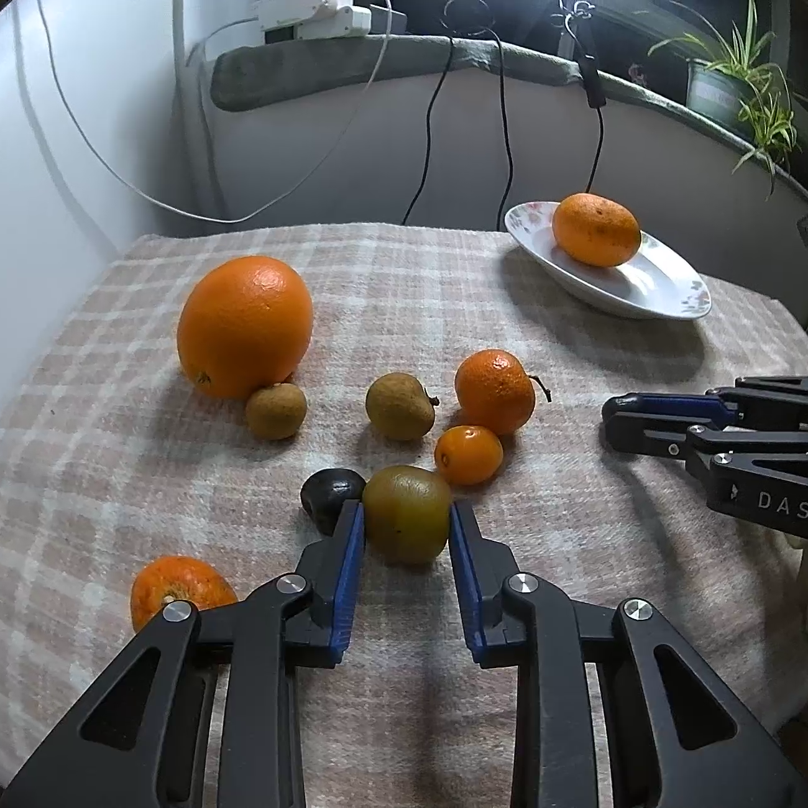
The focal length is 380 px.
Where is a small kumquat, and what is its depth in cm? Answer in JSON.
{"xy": [469, 455], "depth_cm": 14.0}
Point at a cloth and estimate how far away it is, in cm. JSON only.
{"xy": [104, 448], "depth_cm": 14.9}
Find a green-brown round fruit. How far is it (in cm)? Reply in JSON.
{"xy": [407, 505], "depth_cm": 11.3}
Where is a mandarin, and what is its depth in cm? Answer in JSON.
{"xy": [179, 588], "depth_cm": 9.0}
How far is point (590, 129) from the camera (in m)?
0.322
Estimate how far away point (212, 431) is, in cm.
16.1
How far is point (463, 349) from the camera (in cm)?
20.4
